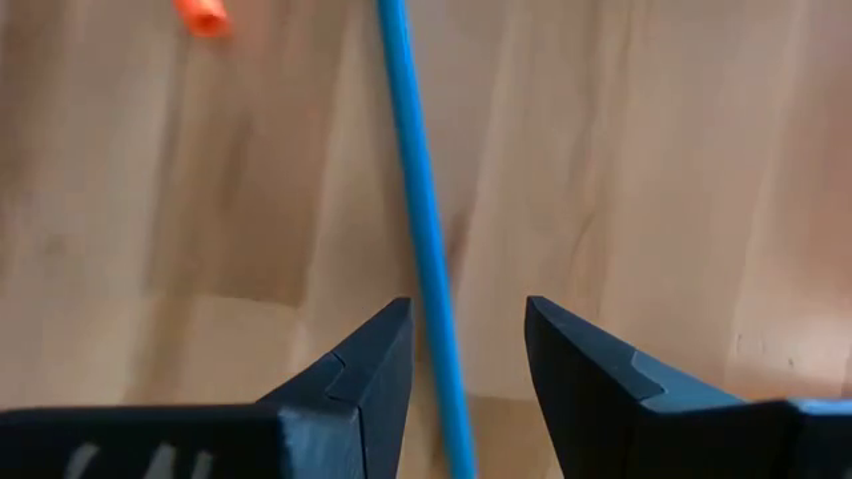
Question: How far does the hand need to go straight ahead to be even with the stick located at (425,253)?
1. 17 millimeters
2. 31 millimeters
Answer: 1. 17 millimeters

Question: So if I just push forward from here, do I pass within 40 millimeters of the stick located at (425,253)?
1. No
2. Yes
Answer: 2. Yes

